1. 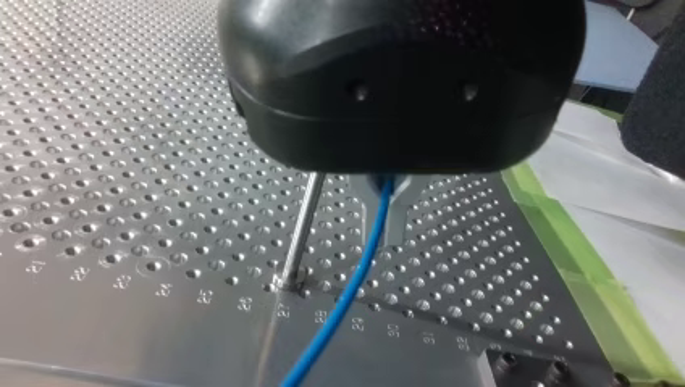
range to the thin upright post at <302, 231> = 25 centimeters.
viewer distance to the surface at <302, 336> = 24 centimeters.
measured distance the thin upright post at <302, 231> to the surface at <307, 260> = 4 centimeters.
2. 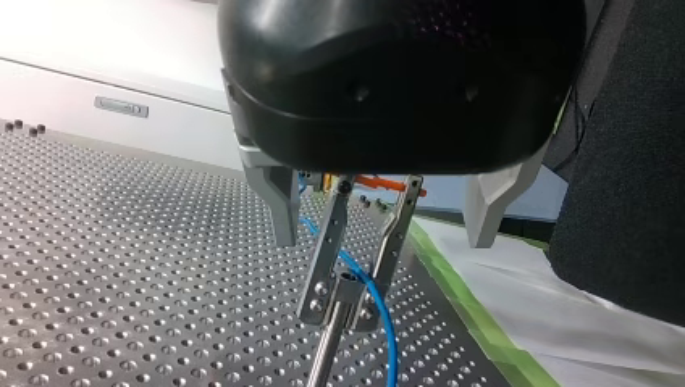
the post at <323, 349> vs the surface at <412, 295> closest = The post at <323, 349>.
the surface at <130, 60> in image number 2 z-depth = 117 centimeters.
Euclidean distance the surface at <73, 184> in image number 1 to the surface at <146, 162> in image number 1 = 5 centimeters.
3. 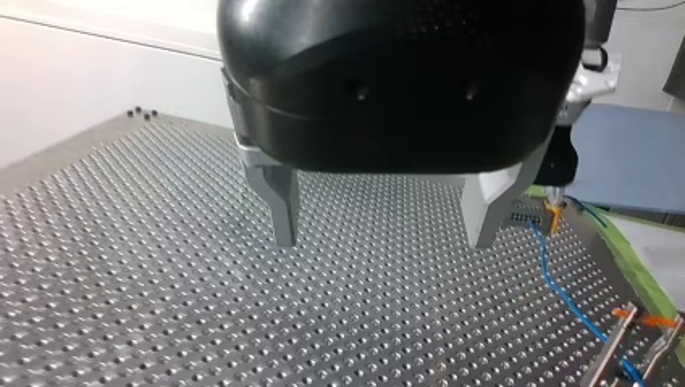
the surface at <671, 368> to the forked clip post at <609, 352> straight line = 30 centimeters.
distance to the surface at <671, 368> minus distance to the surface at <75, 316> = 9 centimeters.
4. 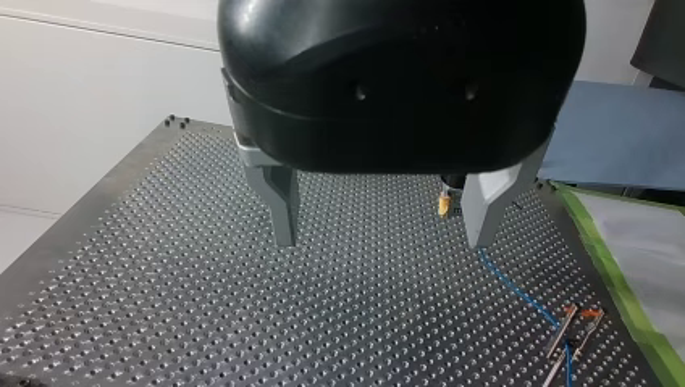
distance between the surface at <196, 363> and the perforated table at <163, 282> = 13 centimeters.
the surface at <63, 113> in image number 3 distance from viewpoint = 143 centimeters.
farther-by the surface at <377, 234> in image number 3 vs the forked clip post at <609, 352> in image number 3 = 37 centimeters.
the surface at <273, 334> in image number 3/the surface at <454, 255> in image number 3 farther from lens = The surface at <454, 255> in image number 3.
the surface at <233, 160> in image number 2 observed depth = 126 centimeters.
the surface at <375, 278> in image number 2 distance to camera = 18 centimeters.
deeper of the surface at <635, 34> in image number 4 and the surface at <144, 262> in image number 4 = The surface at <635, 34> in image number 4.
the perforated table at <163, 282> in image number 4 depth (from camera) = 60 centimeters.
